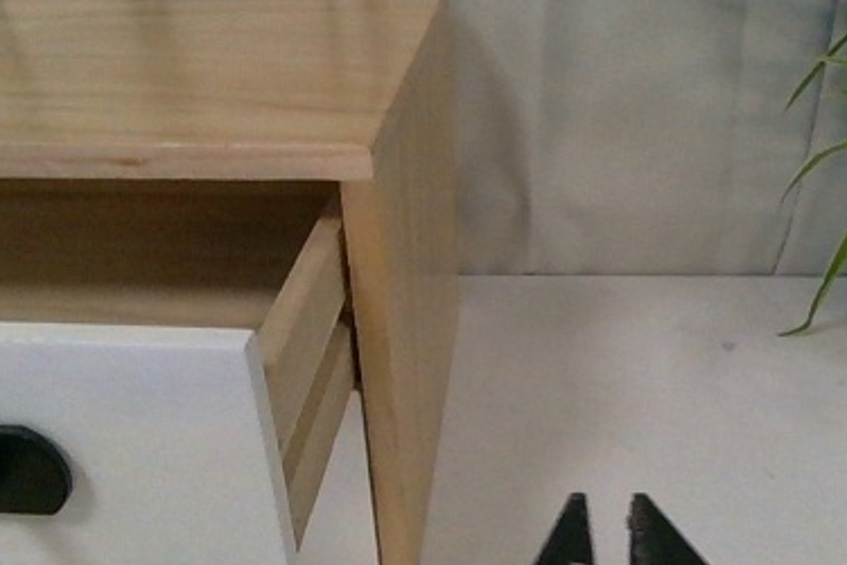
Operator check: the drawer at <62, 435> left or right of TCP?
Left
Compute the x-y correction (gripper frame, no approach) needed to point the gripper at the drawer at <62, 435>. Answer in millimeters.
Left: 121 millimeters; down: 69 millimeters
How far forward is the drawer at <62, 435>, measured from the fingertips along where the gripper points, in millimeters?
Roughly 102 millimeters
